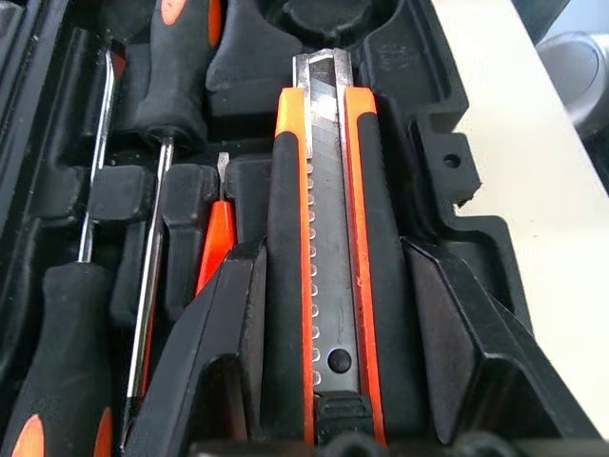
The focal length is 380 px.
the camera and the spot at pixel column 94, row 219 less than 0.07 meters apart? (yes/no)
No.
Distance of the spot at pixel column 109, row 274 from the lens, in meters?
Somewhere near 0.108 meters.
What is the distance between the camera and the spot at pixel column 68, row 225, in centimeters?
The spot at pixel column 68, row 225 sits about 11.3 centimeters away.
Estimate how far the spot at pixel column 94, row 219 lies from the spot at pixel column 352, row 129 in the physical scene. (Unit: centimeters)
About 7.9 centimeters.
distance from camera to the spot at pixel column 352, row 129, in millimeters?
I'd estimate 101 millimeters.
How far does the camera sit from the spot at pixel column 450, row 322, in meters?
I'd say 0.066 meters.
